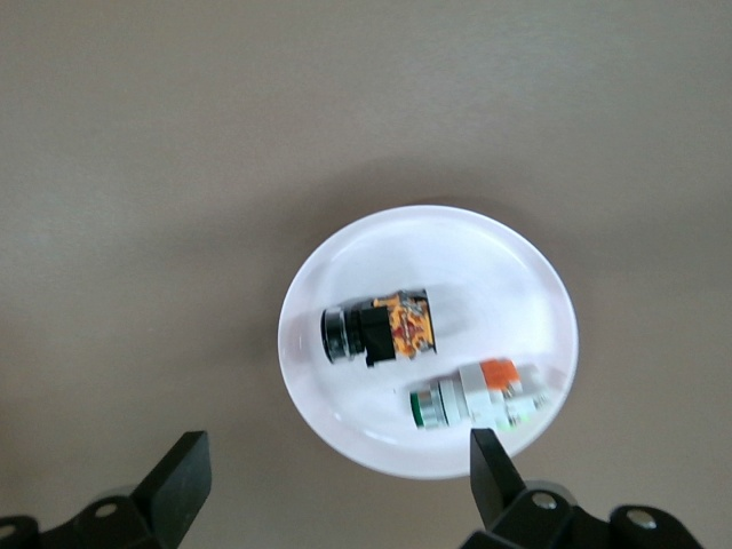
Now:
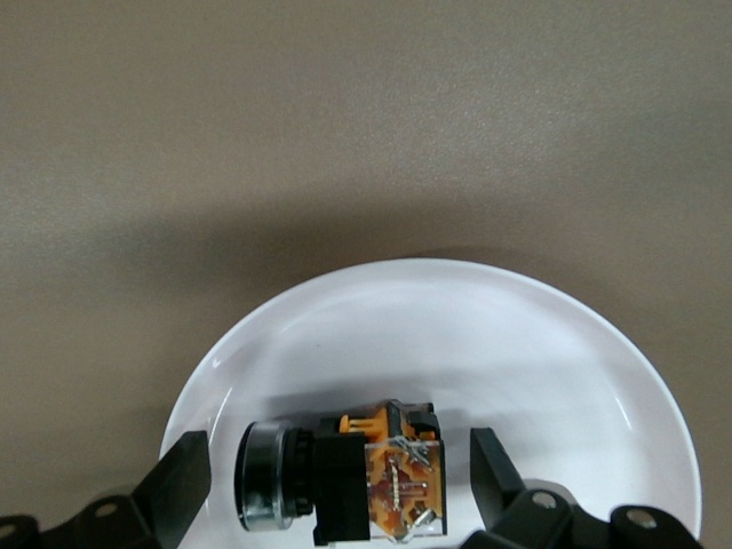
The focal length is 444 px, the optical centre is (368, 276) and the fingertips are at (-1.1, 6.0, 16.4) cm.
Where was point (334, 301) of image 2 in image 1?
[364, 236]
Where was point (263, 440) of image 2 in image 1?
[333, 316]
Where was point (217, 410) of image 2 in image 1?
[305, 306]
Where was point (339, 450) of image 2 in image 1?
[374, 314]
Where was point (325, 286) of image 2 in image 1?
[357, 228]
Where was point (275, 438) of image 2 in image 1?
[339, 315]
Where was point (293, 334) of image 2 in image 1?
[341, 259]
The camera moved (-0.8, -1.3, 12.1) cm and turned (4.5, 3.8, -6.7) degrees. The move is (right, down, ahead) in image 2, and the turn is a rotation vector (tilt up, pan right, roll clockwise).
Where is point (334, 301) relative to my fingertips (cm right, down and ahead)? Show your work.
In image 1: (364, 236)
Lens distortion: small
With the camera's turn undone = (364, 236) rotated by (-4.5, -3.8, 6.7) degrees = (337, 269)
Disparity in y = 269 - 301 = -32 px
Pixels from centre = 269 - 276 = -7 px
Depth = (focal length * move down - pixels from centre * move ahead) / disparity = (444 * (-1.3) - (-7) * 12.1) / (-32) = (-577.2 - (-84.7)) / (-32) = -492.5 / (-32) = 15.4 cm
Right of the camera = (x - centre x) * depth / focal length = (334 - 368) * 15.4 / 444 = -1.2 cm
Down from the camera = (y - centre y) * depth / focal length = (301 - 276) * 15.4 / 444 = 0.9 cm
From the fingertips = (right, down, depth) - fingertips = (-1.2, 0.9, 15.4) - (-1.1, 6.0, 16.4) = (-0.1, -5.1, -1.0) cm
Between the fingers? no
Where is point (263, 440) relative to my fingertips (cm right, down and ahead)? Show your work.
In image 1: (333, 316)
Lens distortion: small
With the camera's turn undone = (333, 316) rotated by (-4.5, -3.8, 6.7) degrees = (296, 346)
Disparity in y = 346 - 440 = -94 px
Pixels from centre = 346 - 276 = 70 px
Depth = (focal length * move down - pixels from centre * move ahead) / disparity = (444 * (-1.3) - 70 * 12.1) / (-94) = (-577.2 - 847) / (-94) = -1424.2 / (-94) = 15.2 cm
Right of the camera = (x - centre x) * depth / focal length = (263 - 368) * 15.2 / 444 = -3.6 cm
Down from the camera = (y - centre y) * depth / focal length = (440 - 276) * 15.2 / 444 = 5.6 cm
From the fingertips = (right, down, depth) - fingertips = (-3.6, 5.6, 15.2) - (-1.1, 6.0, 16.4) = (-2.5, -0.4, -1.2) cm
Between the fingers? maybe
